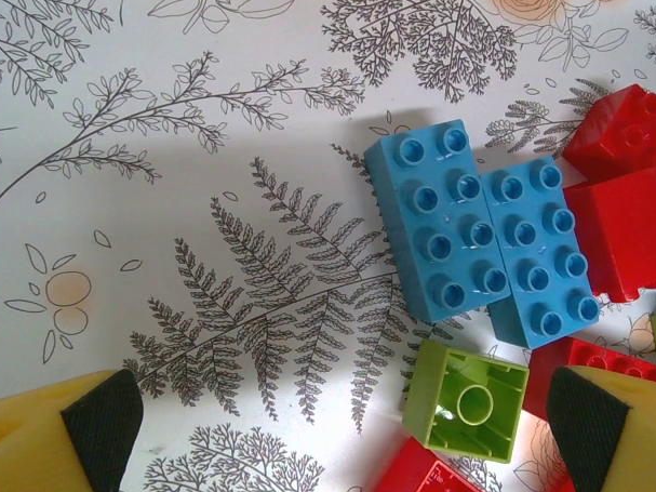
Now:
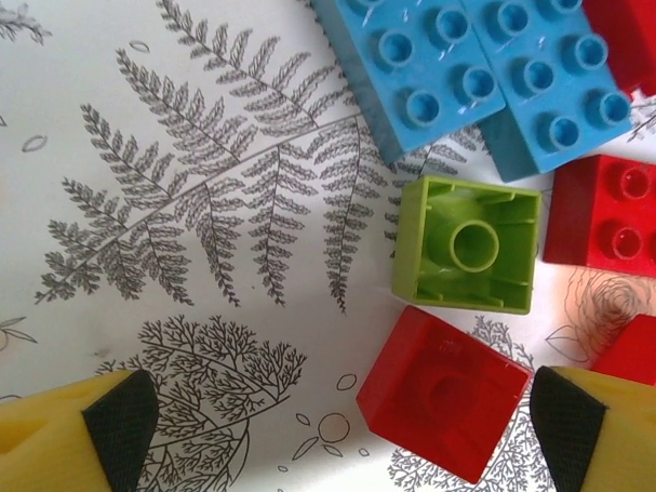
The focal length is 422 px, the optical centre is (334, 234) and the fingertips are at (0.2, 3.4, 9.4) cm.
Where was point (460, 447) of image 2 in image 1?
out of view
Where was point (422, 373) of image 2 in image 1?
out of view
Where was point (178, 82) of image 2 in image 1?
[257, 229]
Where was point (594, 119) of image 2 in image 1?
[573, 313]
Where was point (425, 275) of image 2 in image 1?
[436, 425]
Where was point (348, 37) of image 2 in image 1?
[401, 225]
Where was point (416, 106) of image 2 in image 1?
[448, 293]
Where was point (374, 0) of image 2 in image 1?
[428, 209]
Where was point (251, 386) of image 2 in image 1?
[275, 490]
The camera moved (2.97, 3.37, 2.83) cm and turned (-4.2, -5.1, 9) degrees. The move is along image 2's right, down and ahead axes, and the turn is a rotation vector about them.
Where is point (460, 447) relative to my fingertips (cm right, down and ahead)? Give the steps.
In image 1: out of view, so can't triangulate
Depth ≈ 10.3 cm
Right of the camera = (x - centre x) * depth / focal length = (460 - 334) * 10.3 / 422 = 3.1 cm
Down from the camera = (y - centre y) * depth / focal length = (447 - 234) * 10.3 / 422 = 5.2 cm
Offset = (right, down, depth) - fingertips = (3.1, 5.2, 10.3) - (0.2, 3.4, 9.4) = (2.9, 1.8, 0.9) cm
If I closed now, would that point be between the fingertips? no
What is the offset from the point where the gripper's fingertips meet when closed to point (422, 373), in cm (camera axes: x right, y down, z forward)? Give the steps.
In image 1: out of view, so can't triangulate
Depth ≈ 10.4 cm
Right of the camera = (x - centre x) * depth / focal length = (422 - 334) * 10.4 / 422 = 2.2 cm
Down from the camera = (y - centre y) * depth / focal length = (373 - 234) * 10.4 / 422 = 3.4 cm
Offset = (right, down, depth) - fingertips = (2.2, 3.4, 10.4) - (0.2, 3.4, 9.4) = (2.0, 0.0, 1.0) cm
If I closed now, would that point be between the fingertips? maybe
